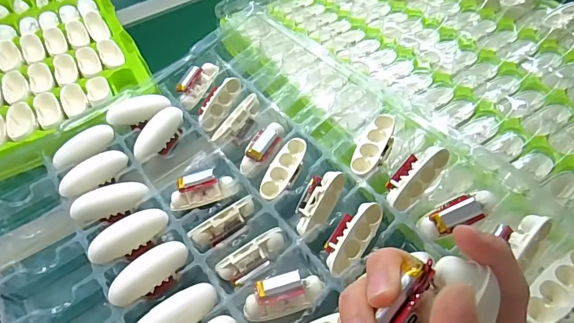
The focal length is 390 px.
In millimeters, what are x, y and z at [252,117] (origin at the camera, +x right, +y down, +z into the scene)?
(-36, -45, 403)

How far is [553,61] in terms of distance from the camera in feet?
1.51

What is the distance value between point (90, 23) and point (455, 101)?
20.93 inches

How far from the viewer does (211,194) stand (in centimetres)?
36.8

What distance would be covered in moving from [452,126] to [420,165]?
0.12 metres

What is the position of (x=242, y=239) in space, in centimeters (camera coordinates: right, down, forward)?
(-3.8, 6.8, 33.7)

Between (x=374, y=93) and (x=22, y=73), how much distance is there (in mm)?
464

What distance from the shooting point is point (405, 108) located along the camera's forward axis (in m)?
0.43

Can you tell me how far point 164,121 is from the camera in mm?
409

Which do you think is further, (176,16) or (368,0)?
(176,16)

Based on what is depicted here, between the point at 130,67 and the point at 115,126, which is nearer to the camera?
the point at 115,126

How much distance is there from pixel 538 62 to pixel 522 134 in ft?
0.42

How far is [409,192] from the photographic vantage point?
1.027ft

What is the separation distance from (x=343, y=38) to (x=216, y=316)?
395 millimetres

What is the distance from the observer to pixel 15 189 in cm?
42.3

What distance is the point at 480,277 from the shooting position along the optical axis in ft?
0.47

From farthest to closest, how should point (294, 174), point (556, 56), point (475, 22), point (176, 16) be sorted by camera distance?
point (176, 16)
point (475, 22)
point (556, 56)
point (294, 174)

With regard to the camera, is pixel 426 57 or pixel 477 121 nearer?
pixel 477 121

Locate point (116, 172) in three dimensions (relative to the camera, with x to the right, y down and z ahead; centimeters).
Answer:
(-17.2, 1.1, 39.4)

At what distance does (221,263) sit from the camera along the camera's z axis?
0.32 m

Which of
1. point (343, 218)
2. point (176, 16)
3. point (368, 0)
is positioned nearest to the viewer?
point (343, 218)

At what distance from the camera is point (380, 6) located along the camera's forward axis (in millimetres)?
577

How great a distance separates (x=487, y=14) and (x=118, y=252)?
21.28 inches
